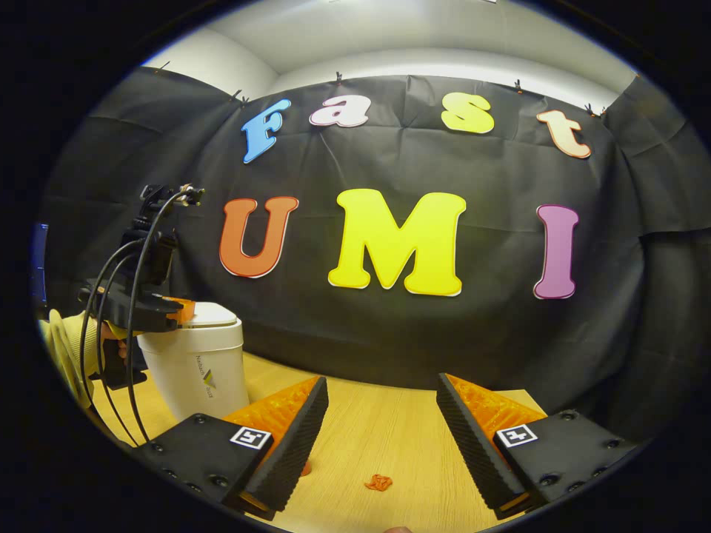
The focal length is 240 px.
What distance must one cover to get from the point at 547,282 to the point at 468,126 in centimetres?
65.7

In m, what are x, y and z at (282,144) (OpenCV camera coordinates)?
(-0.308, -0.554, 0.812)

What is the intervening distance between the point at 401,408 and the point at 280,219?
0.742m

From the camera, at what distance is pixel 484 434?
62 millimetres

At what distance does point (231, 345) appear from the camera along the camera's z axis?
1.171 ft

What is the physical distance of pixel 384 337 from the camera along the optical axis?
627 millimetres

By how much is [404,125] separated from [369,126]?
0.126m

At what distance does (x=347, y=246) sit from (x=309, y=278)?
156 mm

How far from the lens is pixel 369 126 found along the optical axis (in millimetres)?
732

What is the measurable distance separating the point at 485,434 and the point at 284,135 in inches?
42.84

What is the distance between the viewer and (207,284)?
815 mm

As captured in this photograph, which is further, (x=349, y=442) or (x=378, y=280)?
(x=378, y=280)

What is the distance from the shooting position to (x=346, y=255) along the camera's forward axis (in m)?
0.662

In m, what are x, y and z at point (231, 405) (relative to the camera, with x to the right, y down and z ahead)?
(-0.248, 0.291, 0.333)

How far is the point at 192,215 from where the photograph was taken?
889mm

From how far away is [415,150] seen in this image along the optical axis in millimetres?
670

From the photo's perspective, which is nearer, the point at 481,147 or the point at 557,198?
the point at 557,198

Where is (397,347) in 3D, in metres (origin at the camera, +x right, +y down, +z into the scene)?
(0.114, 0.258, 0.622)

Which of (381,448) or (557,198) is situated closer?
(381,448)

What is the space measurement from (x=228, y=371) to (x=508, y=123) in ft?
3.846

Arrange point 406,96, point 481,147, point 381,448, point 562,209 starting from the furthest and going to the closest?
1. point 406,96
2. point 481,147
3. point 562,209
4. point 381,448

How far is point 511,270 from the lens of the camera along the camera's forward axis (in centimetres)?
54.5

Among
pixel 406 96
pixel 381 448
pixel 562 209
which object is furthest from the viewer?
pixel 406 96
